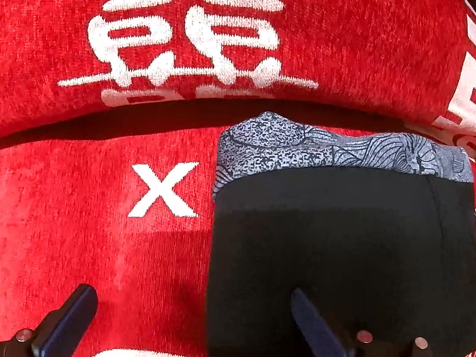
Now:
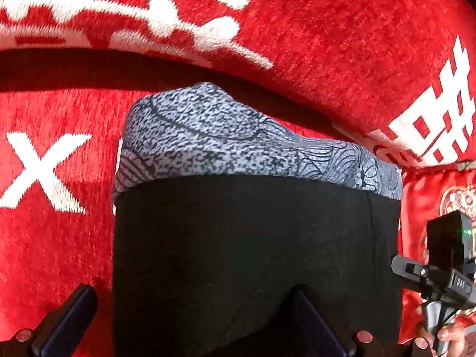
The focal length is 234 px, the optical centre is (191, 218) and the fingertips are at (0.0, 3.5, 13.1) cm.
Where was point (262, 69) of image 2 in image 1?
[312, 90]
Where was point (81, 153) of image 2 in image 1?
[192, 176]
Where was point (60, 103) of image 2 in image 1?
[171, 141]
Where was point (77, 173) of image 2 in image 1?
[190, 190]
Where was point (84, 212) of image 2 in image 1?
[197, 216]
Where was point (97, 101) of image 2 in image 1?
[199, 138]
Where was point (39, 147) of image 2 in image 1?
[159, 174]
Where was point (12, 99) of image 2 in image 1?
[132, 140]
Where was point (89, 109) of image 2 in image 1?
[194, 144]
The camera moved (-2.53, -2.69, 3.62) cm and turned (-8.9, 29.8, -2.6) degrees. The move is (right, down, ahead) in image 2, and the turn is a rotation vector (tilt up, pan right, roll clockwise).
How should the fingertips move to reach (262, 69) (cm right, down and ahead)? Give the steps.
Match in image 1: (312, 90)
Lens distortion: too large to triangulate
Depth by eye ≈ 12.1 cm
Right of the camera ≈ 4.5 cm
Down from the camera ≈ -9.4 cm
Offset = (right, down, depth) − fingertips = (4.5, -9.4, 12.1) − (0.0, 3.5, 13.1) = (4.5, -12.9, -1.0) cm
Is that point where the fingertips would close? no
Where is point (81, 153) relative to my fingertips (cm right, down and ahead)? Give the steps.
Match in image 1: (192, 176)
Lens distortion: too large to triangulate
Depth by eye ≈ 12.7 cm
Right of the camera ≈ -6.6 cm
Down from the camera ≈ -3.9 cm
Offset = (right, down, depth) − fingertips = (-6.6, -3.9, 12.7) − (0.0, 3.5, 13.1) = (-6.6, -7.4, -0.4) cm
Is that point where the fingertips would close? no
